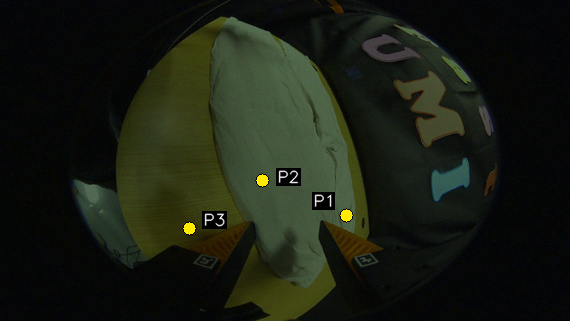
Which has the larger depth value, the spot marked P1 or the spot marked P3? the spot marked P1
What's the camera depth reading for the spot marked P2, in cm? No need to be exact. 17 centimeters
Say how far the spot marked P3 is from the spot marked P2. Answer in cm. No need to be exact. 11 centimeters
